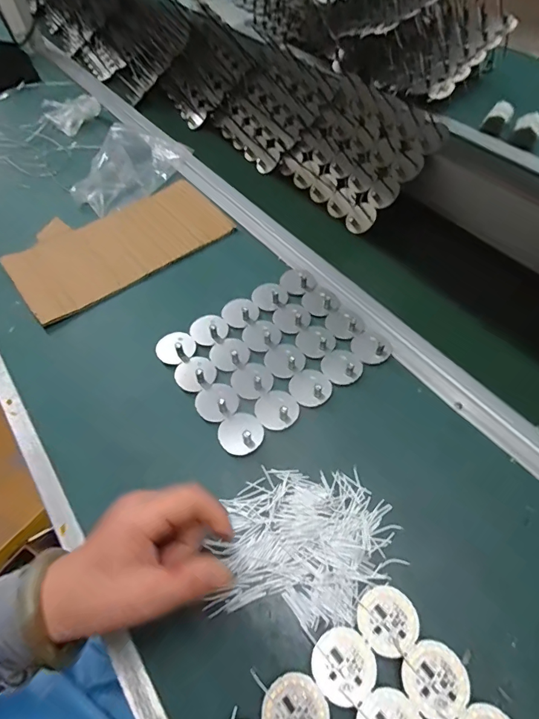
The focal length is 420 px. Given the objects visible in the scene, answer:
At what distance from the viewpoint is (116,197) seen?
26.84 inches

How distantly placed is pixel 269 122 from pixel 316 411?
555 mm

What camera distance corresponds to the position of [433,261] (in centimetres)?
56.7

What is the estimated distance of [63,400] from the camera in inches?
21.03

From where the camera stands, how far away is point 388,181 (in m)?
0.594

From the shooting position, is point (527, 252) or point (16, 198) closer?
point (527, 252)

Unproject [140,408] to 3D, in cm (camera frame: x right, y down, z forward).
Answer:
(-16.9, 6.4, 54.6)

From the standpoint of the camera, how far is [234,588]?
1.126 feet

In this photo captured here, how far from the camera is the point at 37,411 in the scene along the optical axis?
52.6 centimetres

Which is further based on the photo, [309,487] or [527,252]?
[527,252]

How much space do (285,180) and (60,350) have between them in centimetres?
44.8

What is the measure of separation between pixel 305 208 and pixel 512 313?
34.2cm

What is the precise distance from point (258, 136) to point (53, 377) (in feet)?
1.745

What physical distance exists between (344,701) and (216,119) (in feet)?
2.900

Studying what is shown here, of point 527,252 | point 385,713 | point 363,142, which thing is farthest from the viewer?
point 363,142

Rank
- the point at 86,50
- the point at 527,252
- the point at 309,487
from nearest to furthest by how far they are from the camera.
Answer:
the point at 309,487, the point at 527,252, the point at 86,50

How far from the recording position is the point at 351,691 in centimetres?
29.0

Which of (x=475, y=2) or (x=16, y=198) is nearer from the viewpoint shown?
(x=16, y=198)

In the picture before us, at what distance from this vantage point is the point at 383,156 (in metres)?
0.605

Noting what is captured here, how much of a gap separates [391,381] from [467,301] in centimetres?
18.4

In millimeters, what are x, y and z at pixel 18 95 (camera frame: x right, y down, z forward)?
(-563, -591, 932)

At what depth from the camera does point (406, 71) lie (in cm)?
84.1

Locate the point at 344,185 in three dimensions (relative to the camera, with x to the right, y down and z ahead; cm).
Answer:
(11.4, -26.7, 63.8)
